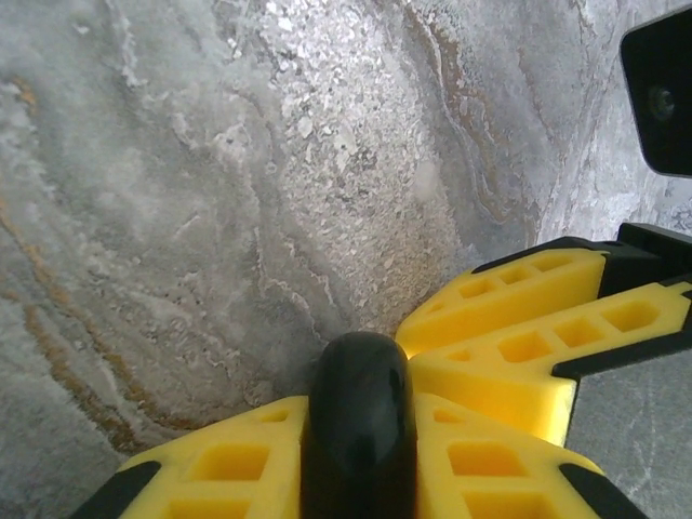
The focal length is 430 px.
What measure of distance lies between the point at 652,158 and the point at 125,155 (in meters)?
0.139

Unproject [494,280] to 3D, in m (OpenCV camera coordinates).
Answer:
(0.043, 0.006, 0.127)

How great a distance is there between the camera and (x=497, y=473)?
68 mm

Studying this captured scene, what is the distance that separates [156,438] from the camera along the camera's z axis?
0.077 metres

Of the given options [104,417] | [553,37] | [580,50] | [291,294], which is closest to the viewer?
[104,417]

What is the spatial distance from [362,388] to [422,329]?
0.049 meters

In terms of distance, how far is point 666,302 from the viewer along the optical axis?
91 mm

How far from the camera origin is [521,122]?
164mm

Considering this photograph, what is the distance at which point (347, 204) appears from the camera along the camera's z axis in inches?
4.01

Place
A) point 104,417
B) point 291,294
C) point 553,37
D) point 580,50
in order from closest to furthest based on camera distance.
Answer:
1. point 104,417
2. point 291,294
3. point 553,37
4. point 580,50

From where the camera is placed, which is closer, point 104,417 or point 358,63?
point 104,417

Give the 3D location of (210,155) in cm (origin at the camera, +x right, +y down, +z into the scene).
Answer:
(-2.5, -1.8, 7.4)

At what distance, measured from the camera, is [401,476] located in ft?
0.224

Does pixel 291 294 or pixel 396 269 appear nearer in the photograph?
pixel 291 294

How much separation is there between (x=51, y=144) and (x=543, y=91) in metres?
0.176

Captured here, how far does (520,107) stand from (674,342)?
110 mm

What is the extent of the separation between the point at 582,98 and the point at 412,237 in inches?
5.88

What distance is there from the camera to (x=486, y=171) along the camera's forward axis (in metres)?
0.150

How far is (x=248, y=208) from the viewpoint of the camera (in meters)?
0.082

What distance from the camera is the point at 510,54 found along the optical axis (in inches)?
5.79

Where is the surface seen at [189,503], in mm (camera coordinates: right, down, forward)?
(-21, 31, 54)

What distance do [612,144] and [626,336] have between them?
235mm

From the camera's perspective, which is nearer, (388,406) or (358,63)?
(388,406)
